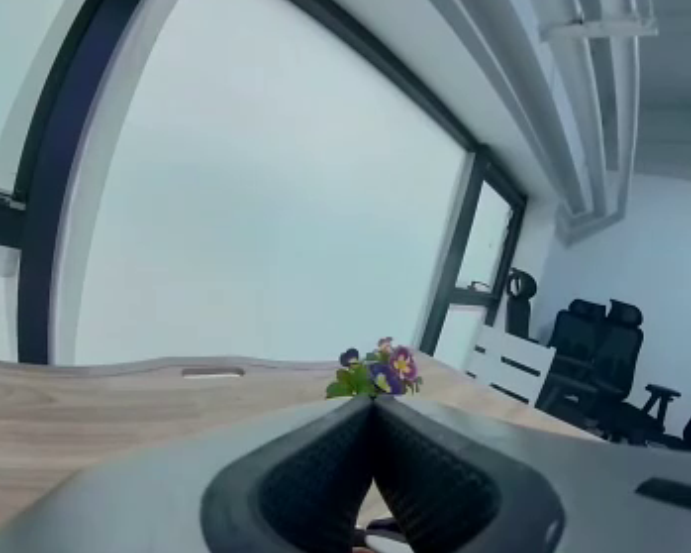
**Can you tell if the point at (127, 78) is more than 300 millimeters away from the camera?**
Yes.

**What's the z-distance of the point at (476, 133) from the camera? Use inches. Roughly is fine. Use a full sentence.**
Looking through the camera, the point at (476, 133) is about 54 inches away.

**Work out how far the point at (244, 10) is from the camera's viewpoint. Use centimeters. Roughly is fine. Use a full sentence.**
The point at (244, 10) appears at a camera distance of 66 centimeters.

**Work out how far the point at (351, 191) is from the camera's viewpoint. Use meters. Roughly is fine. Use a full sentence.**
From where the picture was taken, the point at (351, 191) is about 1.09 meters away.

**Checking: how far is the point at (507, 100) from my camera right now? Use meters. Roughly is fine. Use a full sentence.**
The point at (507, 100) lies at roughly 1.05 meters from the camera.

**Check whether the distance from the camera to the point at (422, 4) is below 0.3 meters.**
No.

